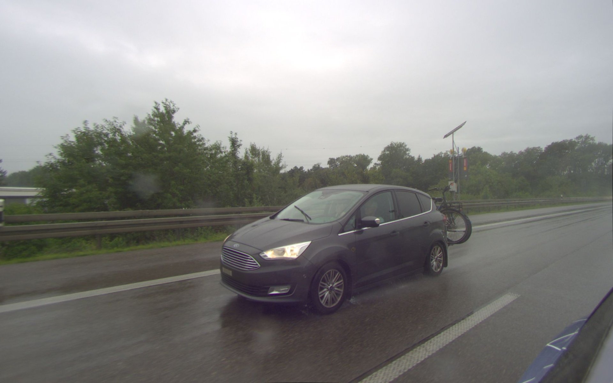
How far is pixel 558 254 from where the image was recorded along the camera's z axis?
7.41 m

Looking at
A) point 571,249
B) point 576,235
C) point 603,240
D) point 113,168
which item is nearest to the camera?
point 571,249

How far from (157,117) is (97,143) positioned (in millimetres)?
2810

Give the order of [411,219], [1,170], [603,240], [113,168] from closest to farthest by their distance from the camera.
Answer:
[411,219] < [603,240] < [113,168] < [1,170]

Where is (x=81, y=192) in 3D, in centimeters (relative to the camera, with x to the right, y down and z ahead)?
(-943, 21, 1354)

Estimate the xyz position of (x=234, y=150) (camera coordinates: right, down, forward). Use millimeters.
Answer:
(-4409, -2339, 20435)

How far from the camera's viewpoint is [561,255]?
7.32 meters

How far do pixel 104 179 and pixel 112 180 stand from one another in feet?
1.15

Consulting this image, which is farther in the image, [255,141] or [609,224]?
[255,141]

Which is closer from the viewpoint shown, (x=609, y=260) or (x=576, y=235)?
(x=609, y=260)

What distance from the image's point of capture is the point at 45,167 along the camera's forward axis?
586 inches

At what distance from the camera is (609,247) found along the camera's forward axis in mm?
8271

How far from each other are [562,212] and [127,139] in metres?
27.5

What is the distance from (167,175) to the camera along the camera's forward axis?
1400 cm

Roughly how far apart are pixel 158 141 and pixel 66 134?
166 inches

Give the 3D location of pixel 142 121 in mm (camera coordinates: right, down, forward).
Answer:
(-7432, -2973, 14707)

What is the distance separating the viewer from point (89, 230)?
7657mm

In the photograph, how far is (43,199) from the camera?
14.5 meters

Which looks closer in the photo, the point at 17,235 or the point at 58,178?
the point at 17,235

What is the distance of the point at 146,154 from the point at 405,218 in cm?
1137

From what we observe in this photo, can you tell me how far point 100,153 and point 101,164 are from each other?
72 cm

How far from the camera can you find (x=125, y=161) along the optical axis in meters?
13.3

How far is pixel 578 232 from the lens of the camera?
36.7 feet
